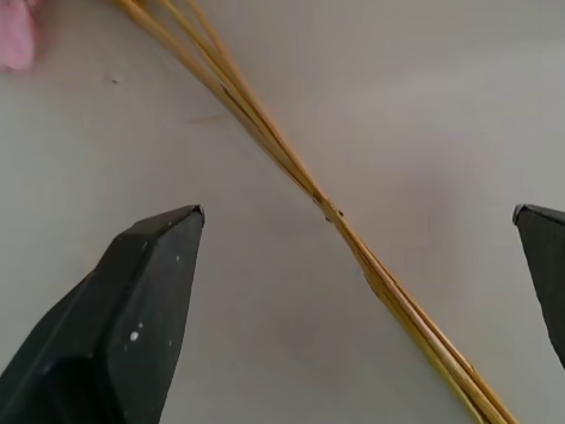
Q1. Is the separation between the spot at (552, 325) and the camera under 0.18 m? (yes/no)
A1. Yes.

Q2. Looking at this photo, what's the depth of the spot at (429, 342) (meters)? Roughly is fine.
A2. Somewhere near 0.13 m.

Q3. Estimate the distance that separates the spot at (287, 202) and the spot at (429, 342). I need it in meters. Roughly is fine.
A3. It's about 0.06 m.

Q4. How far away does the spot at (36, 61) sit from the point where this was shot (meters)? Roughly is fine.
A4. About 0.15 m.

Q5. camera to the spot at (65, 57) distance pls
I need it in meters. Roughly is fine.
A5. The camera is 0.15 m from the spot at (65, 57).

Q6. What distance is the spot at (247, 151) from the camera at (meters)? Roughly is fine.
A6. Its depth is about 0.14 m.

